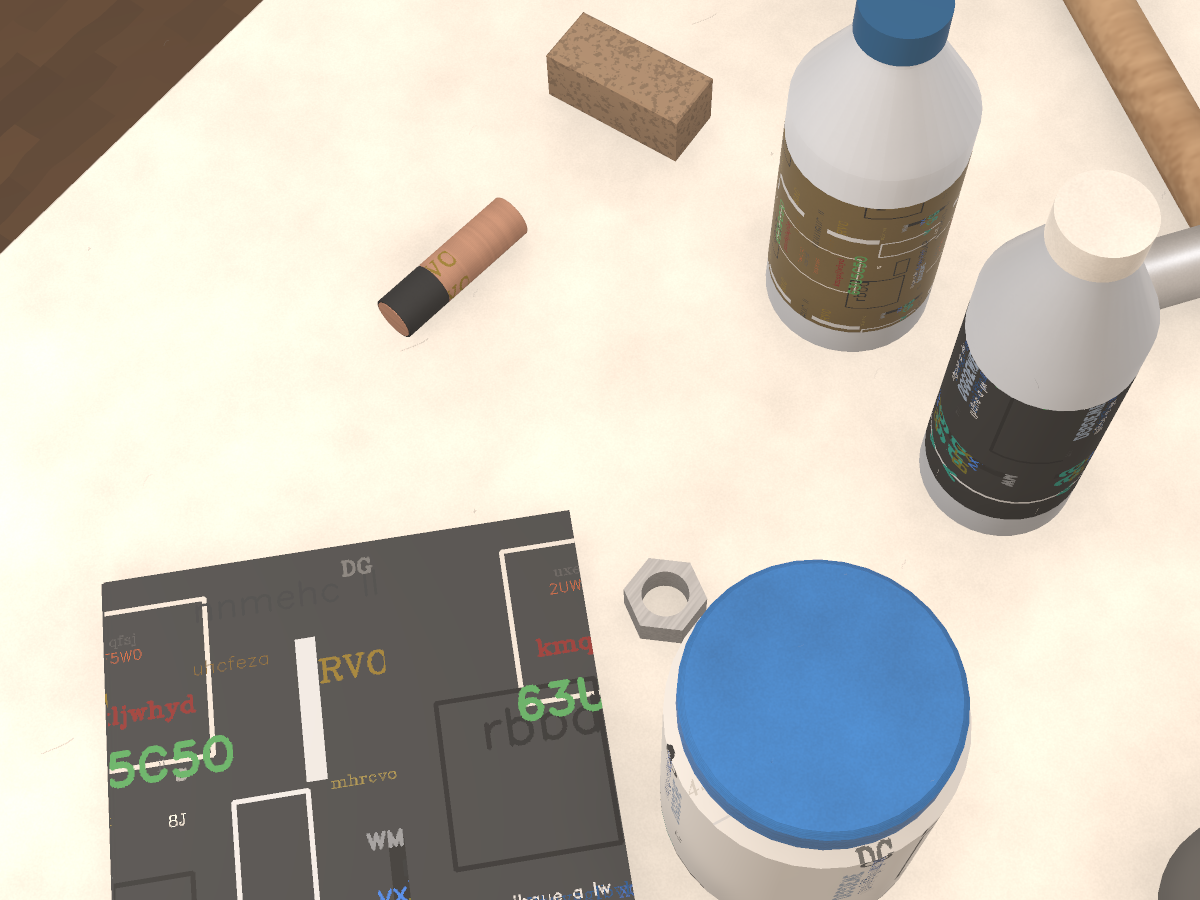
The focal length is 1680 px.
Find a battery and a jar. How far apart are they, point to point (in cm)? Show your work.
Battery: pixel (452, 267), depth ~ 64.9 cm
Jar: pixel (811, 734), depth ~ 46.8 cm
Offset across the image ~ 18.9 cm
Depth offset = 64.9 - 46.8 = 18.1 cm
Total distance = sqrt(offset across the image**2 + depth offset**2) = sqrt(18.9**2 + 18.1**2) = 26.2 cm
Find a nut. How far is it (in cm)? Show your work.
Pixel: (664, 577)
Edge pixels: (660, 640), (669, 560)
Apparent size = sqrt((669 - 660)**2 + (640 - 560)**2) = 81 px
Real size ~ 2.9 cm
Depth = focal length * real size / apparent size = 1680 * 2.9 / 81 = 60.1 cm
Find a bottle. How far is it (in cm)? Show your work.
Pixel: (870, 175)
Edge pixels: (780, 161), (962, 184)
Apparent size = sqrt((962 - 780)**2 + (184 - 161)**2) = 183 px
Real size ~ 6.2 cm
Depth = focal length * real size / apparent size = 1680 * 6.2 / 183 = 56.9 cm
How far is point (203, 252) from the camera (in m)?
0.675
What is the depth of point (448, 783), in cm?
56.3
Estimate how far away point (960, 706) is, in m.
0.470
